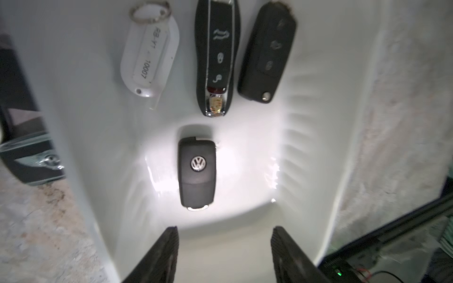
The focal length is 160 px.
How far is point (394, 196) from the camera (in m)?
0.270
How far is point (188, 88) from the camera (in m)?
0.133
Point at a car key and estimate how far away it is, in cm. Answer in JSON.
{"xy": [217, 18], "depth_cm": 10.5}
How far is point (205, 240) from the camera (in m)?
0.192
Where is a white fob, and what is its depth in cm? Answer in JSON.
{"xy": [153, 35], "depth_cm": 11.5}
